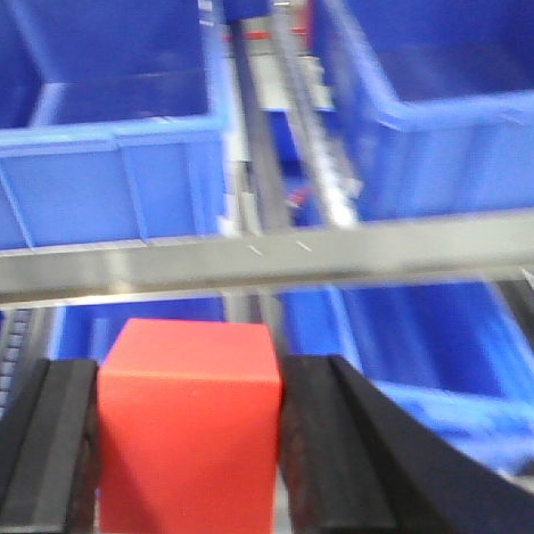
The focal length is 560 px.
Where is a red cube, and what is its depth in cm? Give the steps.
Pixel: (190, 388)
Edges: (101, 426), (277, 426)
Size in pixels = 277 − 101 = 176 px
Physical size ≈ 3.2 cm
Distance = focal length × physical size ÷ size in pixels = 560 × 3.2 ÷ 176 = 10.2 cm
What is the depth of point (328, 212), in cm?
70.4
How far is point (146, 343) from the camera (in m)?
0.118
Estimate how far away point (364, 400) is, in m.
0.092
